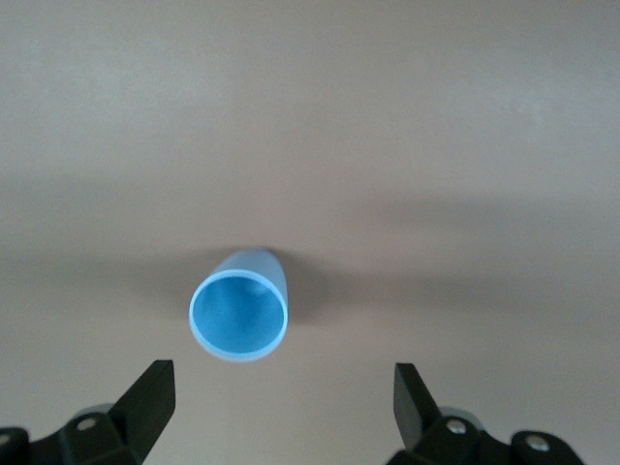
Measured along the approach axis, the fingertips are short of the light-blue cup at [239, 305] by 0.22 meters.
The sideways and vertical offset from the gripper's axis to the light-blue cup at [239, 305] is 0.06 meters left and 0.04 meters down.
